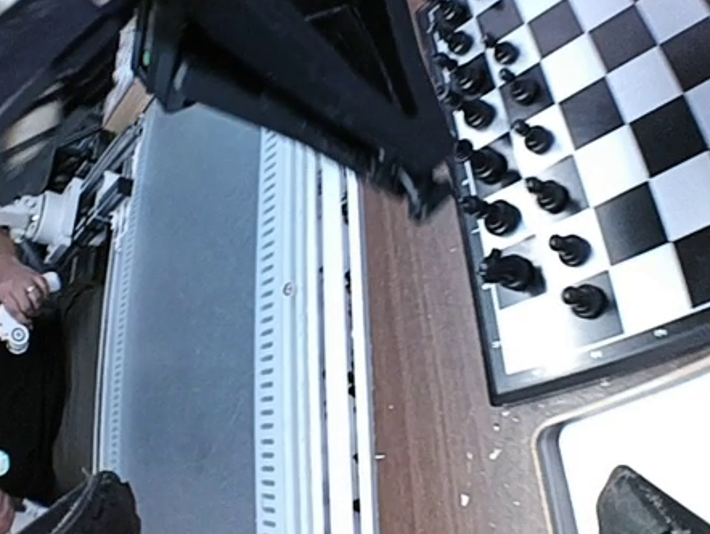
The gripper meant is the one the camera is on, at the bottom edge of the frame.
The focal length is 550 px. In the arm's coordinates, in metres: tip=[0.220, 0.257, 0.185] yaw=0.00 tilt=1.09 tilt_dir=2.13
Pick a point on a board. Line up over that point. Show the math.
Board: pixel (697, 108)
Going straight down, the gripper lands at: (649, 453)
Error right in the image: about 0.060 m
Error up in the image: about 0.143 m
Image right, in the arm's axes = (cos(yaw), sin(yaw)) = (cos(0.00), sin(0.00)) = (1.000, 0.000)
Image up, in the arm's axes = (-sin(yaw), cos(yaw)) = (0.000, 1.000)
Move = error right * image right + error up * image up = 0.060 * (1.000, 0.000) + 0.143 * (0.000, 1.000) = (0.060, 0.143) m
New position = tip + move = (0.220, 0.257) + (0.060, 0.143) = (0.280, 0.400) m
Length of the move = sqrt(0.060^2 + 0.143^2) = 0.155 m
Lined up before the move (within 0.02 m)? 0.155 >= 0.02, so no
